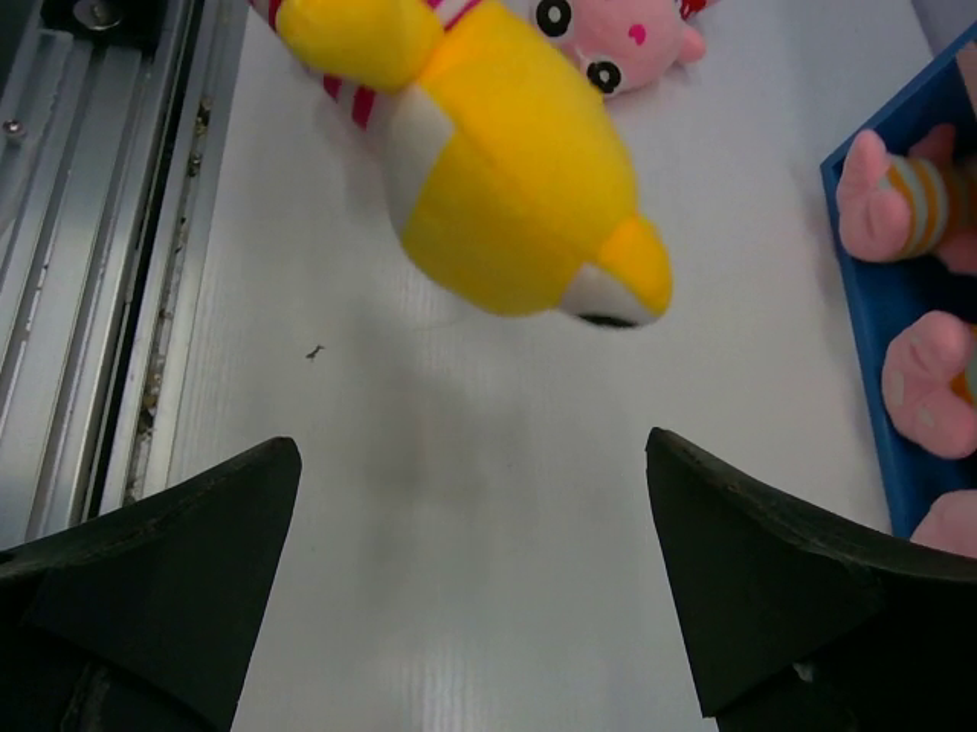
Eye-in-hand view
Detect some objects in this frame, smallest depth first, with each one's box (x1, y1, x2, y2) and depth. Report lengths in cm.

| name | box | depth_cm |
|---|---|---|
| yellow plush toy | [252, 0, 672, 328] | 17.3 |
| pink plush toy | [531, 0, 716, 98] | 46.7 |
| blue plastic bin | [821, 23, 977, 538] | 48.1 |

